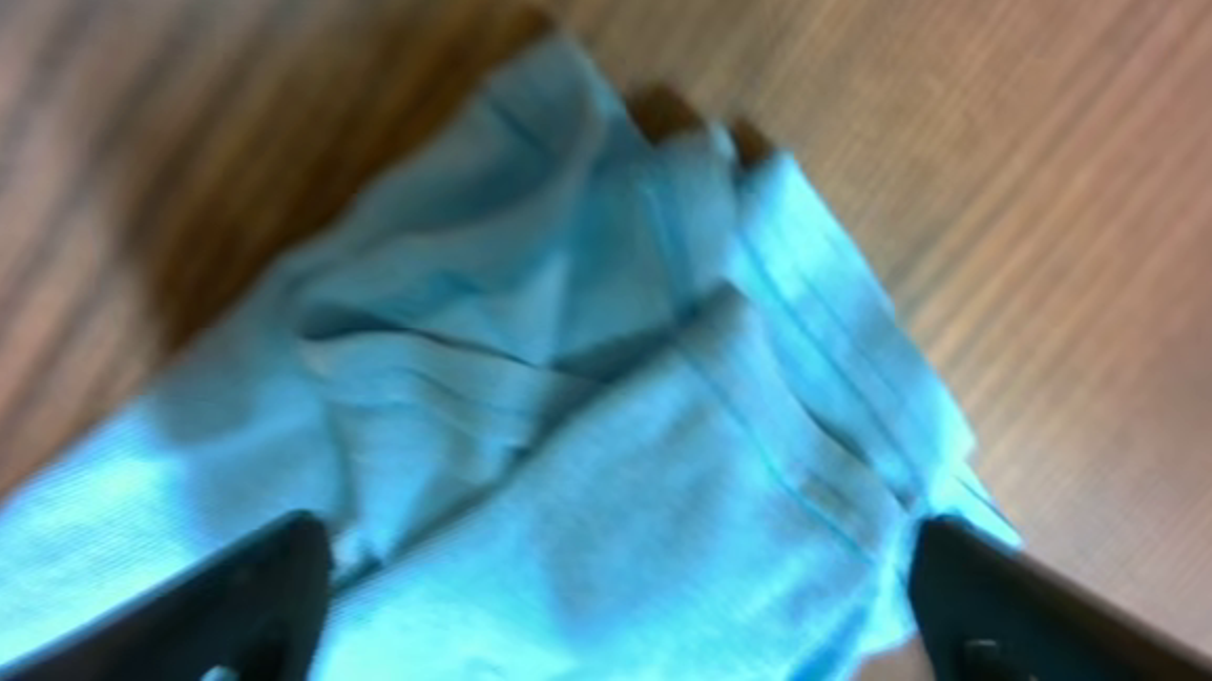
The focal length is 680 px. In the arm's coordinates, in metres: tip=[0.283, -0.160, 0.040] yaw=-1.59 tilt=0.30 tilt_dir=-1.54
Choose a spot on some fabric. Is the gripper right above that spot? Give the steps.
Fabric: at (587, 389)
Where the gripper would land: (560, 407)
Gap right in the image ~ 0.005 m
Gap up in the image ~ 0.002 m
Image right, in the arm's axes = (cos(yaw), sin(yaw)) = (cos(-1.59), sin(-1.59)) = (-0.019, -1.000)
Image up, in the arm's axes = (-sin(yaw), cos(yaw)) = (1.000, -0.019)
Move = gap right * image right + gap up * image up = 0.005 * (-0.019, -1.000) + 0.002 * (1.000, -0.019) = (0.002, -0.005) m
Target = tip + move = (0.283, -0.160) + (0.002, -0.005) = (0.285, -0.165) m
Distance to move = sqrt(0.002**2 + (-0.005)**2) = 0.005 m
Lined up (within 0.02 m)? 0.005 < 0.02, so yes
